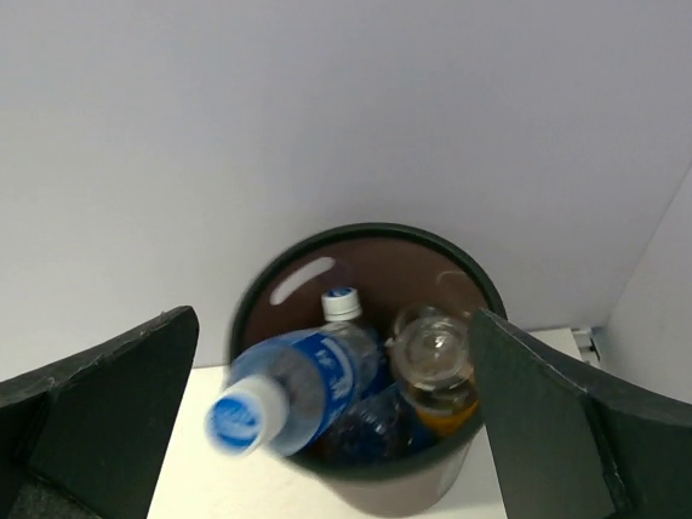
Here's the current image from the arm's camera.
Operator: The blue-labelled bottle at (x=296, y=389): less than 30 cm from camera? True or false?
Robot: true
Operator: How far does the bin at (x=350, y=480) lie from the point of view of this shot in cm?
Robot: 27.5 cm
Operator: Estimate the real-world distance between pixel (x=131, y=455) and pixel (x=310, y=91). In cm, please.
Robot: 25.9 cm
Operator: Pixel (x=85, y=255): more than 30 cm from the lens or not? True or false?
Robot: true
